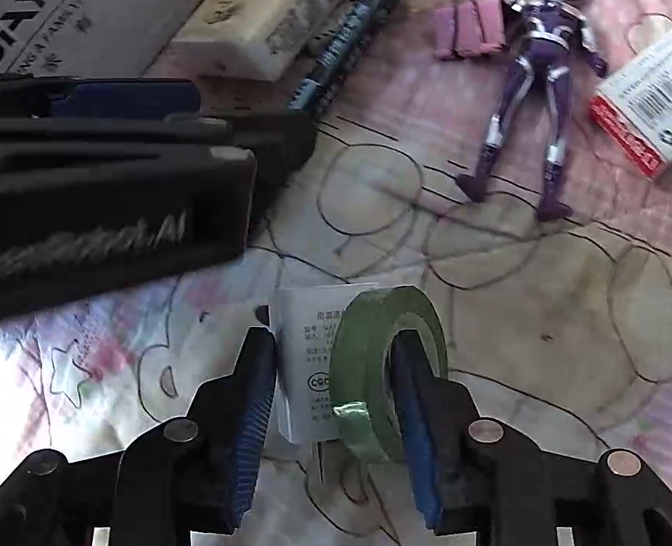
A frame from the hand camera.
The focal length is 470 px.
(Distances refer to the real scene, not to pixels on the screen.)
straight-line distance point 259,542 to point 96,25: 20.5 cm
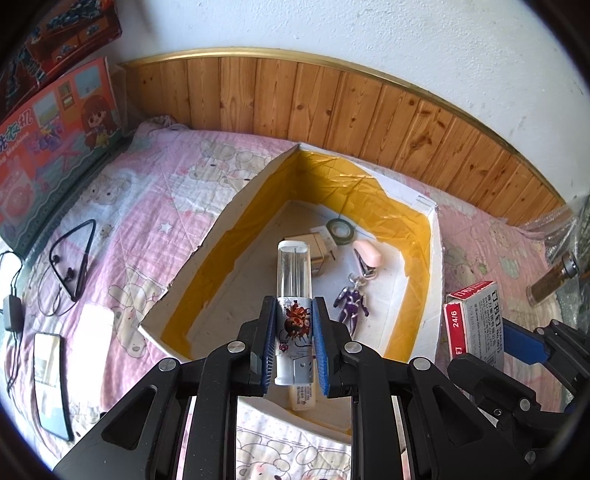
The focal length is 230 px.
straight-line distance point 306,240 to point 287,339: 18.8 cm
